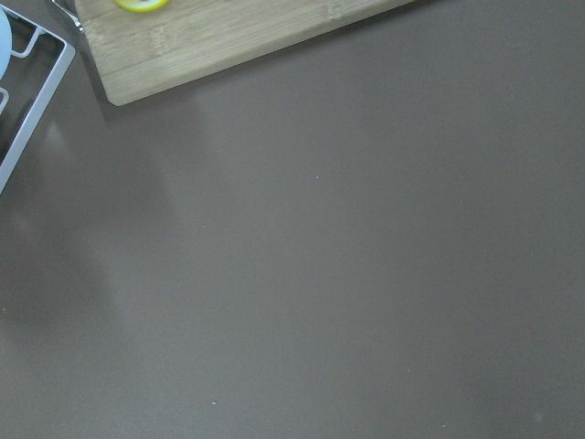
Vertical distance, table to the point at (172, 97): 0.0 cm
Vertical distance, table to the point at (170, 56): 1.5 cm
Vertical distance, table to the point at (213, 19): 1.6 cm
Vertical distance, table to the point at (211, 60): 1.6 cm
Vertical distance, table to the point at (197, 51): 1.6 cm
